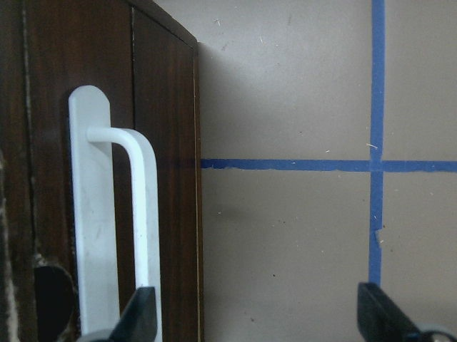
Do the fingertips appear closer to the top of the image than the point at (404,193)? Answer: no
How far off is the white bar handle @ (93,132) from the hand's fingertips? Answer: 112 mm
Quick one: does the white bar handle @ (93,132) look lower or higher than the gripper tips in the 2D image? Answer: higher
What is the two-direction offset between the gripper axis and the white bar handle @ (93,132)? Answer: left by 80 mm / up by 78 mm
